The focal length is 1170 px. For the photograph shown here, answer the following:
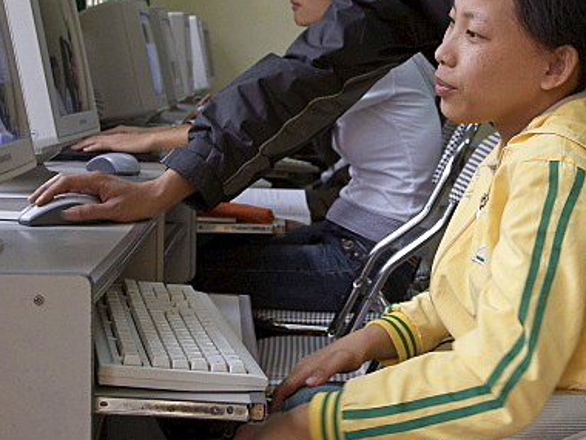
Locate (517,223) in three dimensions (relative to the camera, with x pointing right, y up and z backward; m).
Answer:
(0.22, 0.00, -1.15)

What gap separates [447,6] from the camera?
1.79 metres

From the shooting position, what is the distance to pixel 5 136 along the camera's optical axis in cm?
149

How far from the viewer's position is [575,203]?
3.73ft

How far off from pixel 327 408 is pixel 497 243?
0.24 meters

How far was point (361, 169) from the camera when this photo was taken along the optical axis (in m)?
2.73

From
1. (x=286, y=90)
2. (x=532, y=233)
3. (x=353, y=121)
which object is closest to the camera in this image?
(x=532, y=233)

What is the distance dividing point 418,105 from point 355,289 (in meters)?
0.52

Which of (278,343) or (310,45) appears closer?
(310,45)

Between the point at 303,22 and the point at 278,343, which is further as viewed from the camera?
the point at 303,22

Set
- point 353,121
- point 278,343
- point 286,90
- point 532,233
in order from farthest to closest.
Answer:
point 353,121
point 278,343
point 286,90
point 532,233

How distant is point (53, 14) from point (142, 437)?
81 centimetres

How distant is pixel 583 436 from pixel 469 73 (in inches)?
16.0

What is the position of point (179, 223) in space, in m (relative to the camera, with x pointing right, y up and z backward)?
(-0.23, 0.00, -2.42)

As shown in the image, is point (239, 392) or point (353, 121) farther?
point (353, 121)

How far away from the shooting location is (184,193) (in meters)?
1.72

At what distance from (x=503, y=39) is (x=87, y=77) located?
54.1 inches

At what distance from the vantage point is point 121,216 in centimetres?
162

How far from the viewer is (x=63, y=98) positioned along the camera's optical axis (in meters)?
2.23

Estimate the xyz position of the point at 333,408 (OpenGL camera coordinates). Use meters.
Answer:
(0.04, -0.19, -1.18)

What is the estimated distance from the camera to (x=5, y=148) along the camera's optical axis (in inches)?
57.5

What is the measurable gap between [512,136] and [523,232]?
0.20 meters

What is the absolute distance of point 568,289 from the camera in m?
1.12
